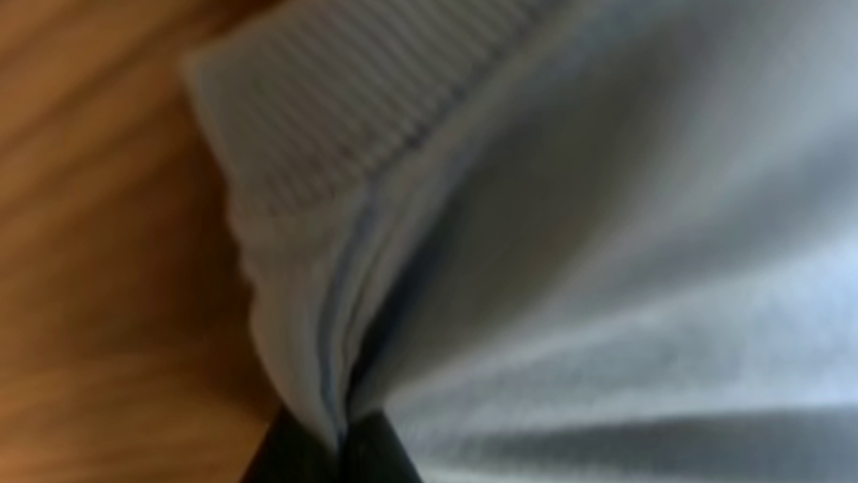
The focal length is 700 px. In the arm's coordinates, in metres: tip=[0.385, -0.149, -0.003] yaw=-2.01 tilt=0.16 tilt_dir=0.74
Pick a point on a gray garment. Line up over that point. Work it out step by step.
Gray garment: pixel (614, 129)
Where the gripper would land: (334, 426)
Gap right in the picture ≈ 0.031 m
Gap up in the picture ≈ 0.045 m
Picture right, in the arm's axes = (cos(yaw), sin(yaw)) = (cos(-2.01), sin(-2.01)) = (-0.425, -0.905)
Picture up, in the arm's axes = (-sin(yaw), cos(yaw)) = (0.905, -0.425)
Move = gap right * picture right + gap up * picture up = 0.031 * (-0.425, -0.905) + 0.045 * (0.905, -0.425) = (0.028, -0.047) m
Target = tip + move = (0.385, -0.149) + (0.028, -0.047) = (0.413, -0.196) m
Distance to move = sqrt(0.028^2 + (-0.047)^2) = 0.055 m
Lined up to begin with (within 0.02 m)? 0.055 >= 0.02, so no
